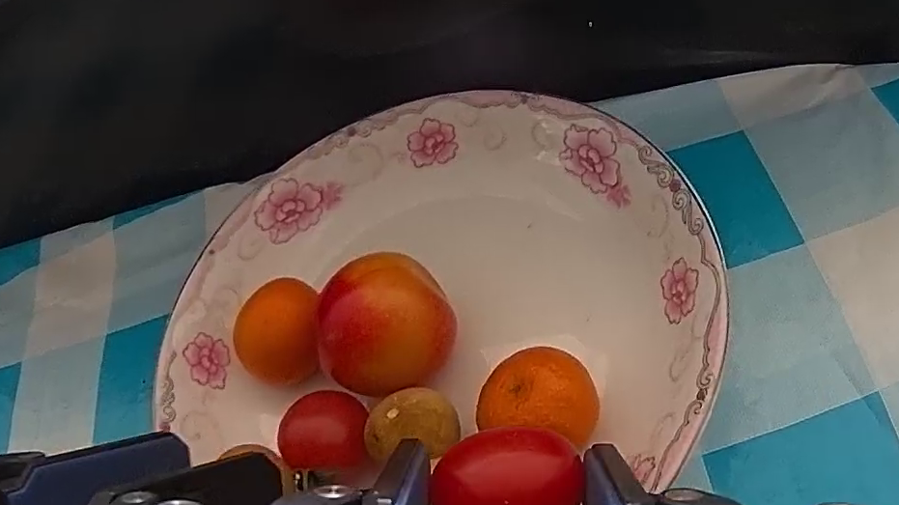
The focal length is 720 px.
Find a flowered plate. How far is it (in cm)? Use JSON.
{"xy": [556, 229], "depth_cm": 23.9}
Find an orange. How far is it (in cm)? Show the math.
Pixel: (541, 386)
Edge pixels: (486, 382), (599, 404)
Apparent size = sqrt((599 - 486)^2 + (404 - 382)^2) = 115 px
Actual size ≈ 3.1 cm
Distance = focal length * actual size / apparent size = 720 * 3.1 / 115 = 19.4 cm
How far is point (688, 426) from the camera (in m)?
0.168
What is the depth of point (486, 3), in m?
0.236
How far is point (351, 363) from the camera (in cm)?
20.3
